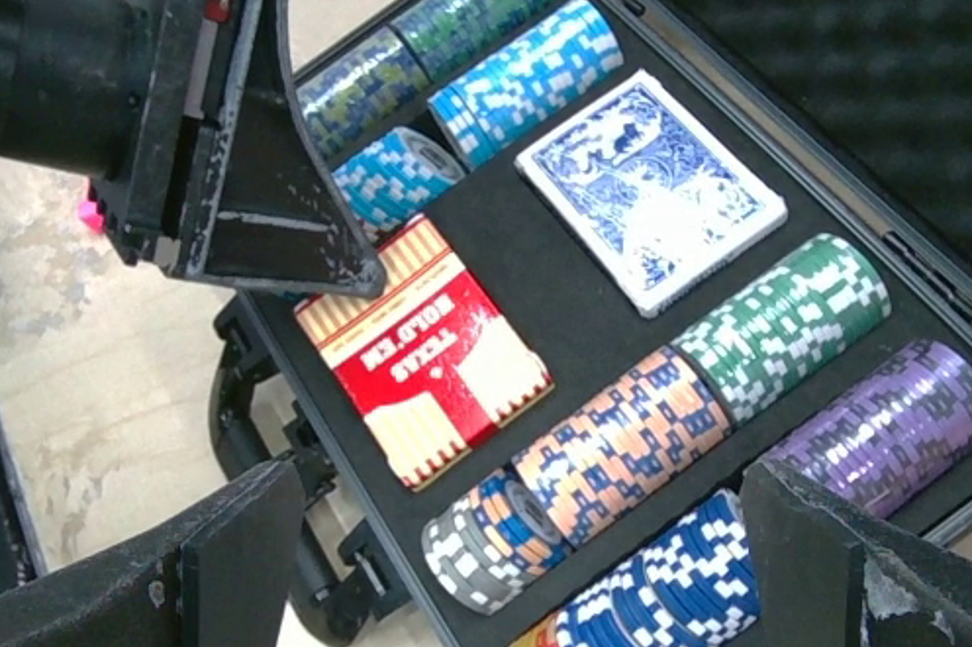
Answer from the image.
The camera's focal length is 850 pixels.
tool tip to the blue card deck along axis: 0.171m
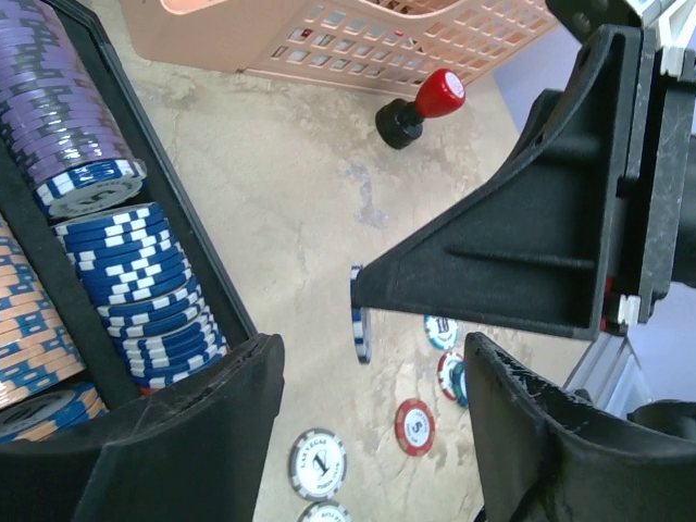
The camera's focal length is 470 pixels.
tool tip to the red-topped knob at 442,92 along axis: 0.270m
